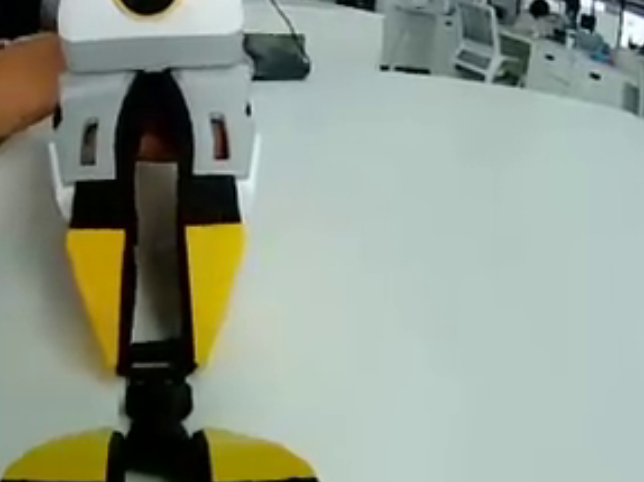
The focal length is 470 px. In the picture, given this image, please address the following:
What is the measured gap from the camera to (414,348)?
7.14 inches

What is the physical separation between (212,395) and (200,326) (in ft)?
0.08

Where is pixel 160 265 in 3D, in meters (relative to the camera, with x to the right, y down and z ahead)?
(-0.071, 0.011, 0.201)

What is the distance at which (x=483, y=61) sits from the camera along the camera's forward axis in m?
3.10

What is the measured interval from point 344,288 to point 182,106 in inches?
4.01

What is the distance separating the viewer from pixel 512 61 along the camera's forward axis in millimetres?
3010

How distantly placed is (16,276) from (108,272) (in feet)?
0.22

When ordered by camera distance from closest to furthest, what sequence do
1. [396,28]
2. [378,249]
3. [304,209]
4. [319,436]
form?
[319,436]
[378,249]
[304,209]
[396,28]

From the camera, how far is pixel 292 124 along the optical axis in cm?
40.0

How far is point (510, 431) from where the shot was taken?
5.92 inches

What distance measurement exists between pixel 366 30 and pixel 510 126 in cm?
169.6

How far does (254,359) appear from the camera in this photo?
0.16m

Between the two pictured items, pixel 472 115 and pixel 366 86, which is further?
pixel 366 86

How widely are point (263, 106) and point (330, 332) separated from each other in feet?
1.02

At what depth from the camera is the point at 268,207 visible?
262 mm

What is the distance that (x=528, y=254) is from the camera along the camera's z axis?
0.854 feet

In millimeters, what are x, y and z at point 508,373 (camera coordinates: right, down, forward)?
(78, 51, 176)

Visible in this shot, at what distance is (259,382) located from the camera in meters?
0.15

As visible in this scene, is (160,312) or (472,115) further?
(472,115)

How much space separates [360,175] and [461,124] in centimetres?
22.0

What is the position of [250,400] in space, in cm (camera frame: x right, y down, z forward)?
(-2.1, 5.1, 14.7)

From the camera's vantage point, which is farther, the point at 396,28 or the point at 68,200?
the point at 396,28

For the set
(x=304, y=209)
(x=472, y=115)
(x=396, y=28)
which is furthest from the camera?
(x=396, y=28)
